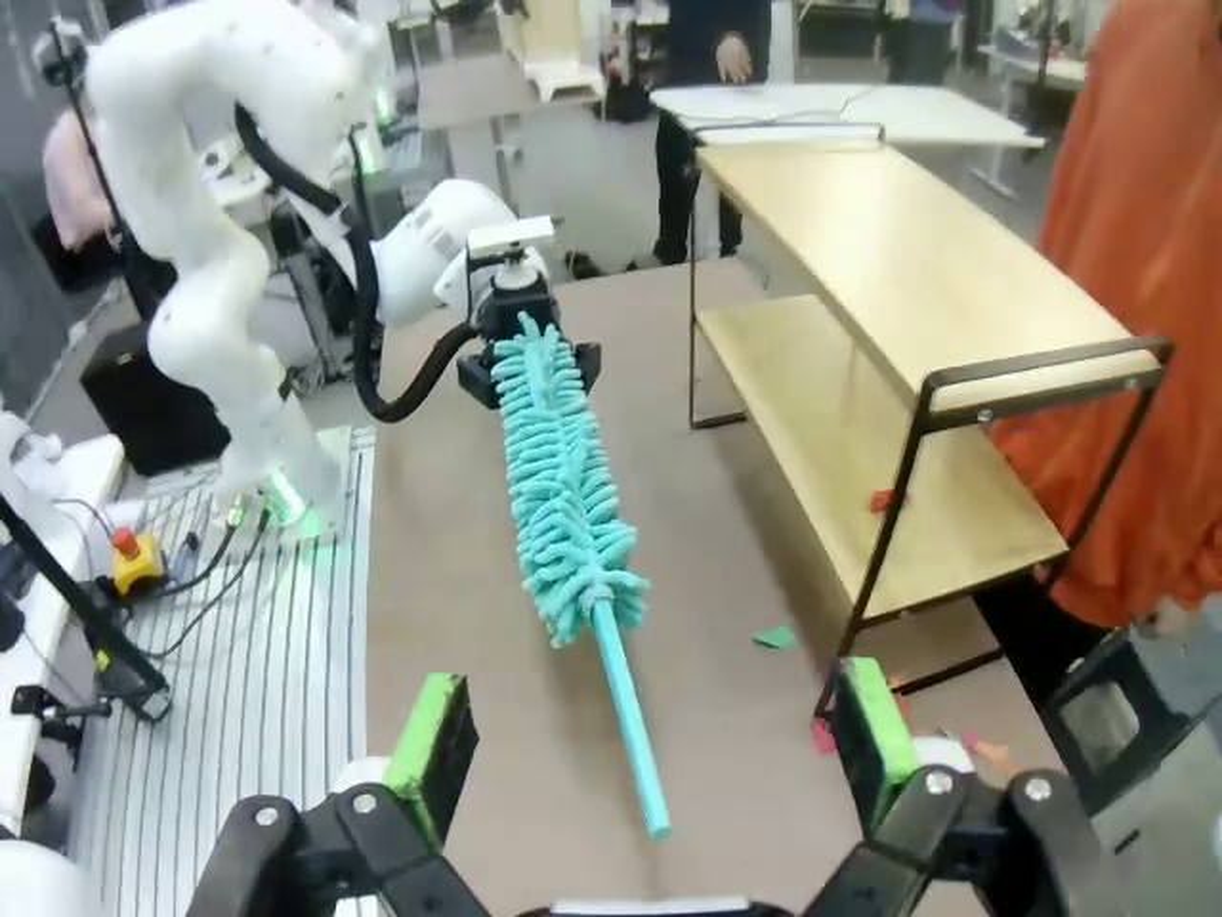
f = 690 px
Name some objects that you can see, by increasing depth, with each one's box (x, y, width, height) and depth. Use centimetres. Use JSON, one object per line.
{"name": "green paper scrap", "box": [754, 627, 42, 23], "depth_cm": 61.4}
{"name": "red emergency stop button", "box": [111, 527, 28, 33], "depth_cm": 84.2}
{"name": "white table", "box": [0, 436, 124, 397], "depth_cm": 93.5}
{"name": "white table", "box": [651, 84, 393, 65], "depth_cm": 176.7}
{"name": "black box", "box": [80, 325, 149, 151], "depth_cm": 207.9}
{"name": "white table", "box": [972, 46, 114, 153], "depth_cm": 275.8}

